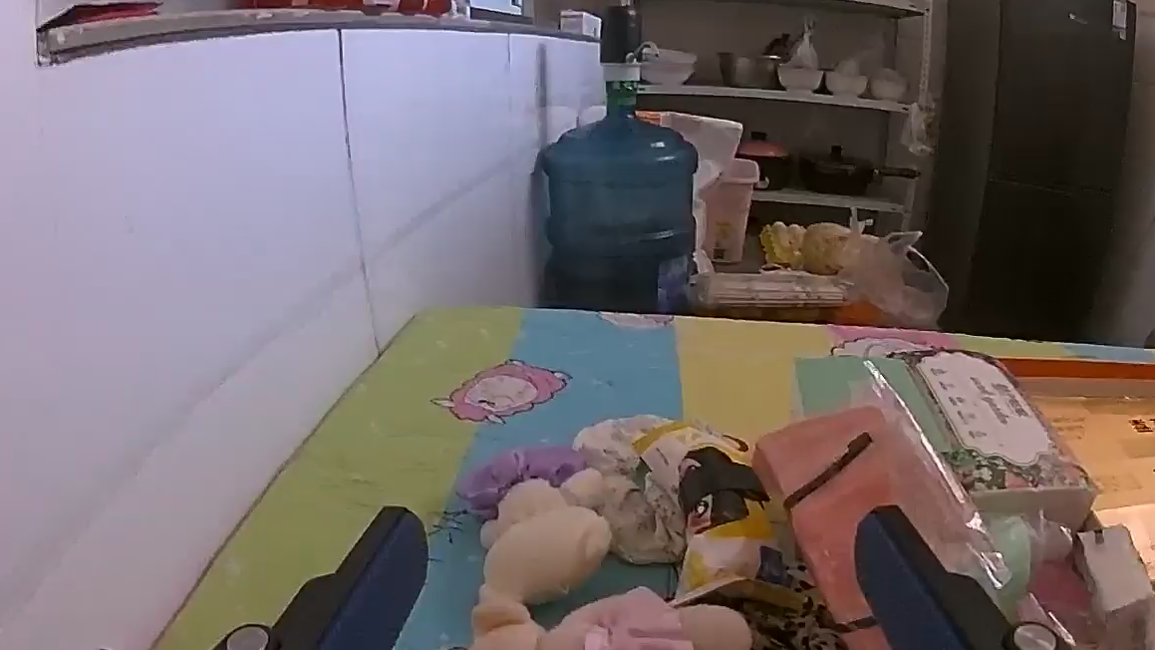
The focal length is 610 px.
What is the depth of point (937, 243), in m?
2.042
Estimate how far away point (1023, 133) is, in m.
1.561
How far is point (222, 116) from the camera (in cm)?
25.9
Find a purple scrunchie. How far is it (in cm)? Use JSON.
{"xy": [491, 479], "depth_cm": 28.5}
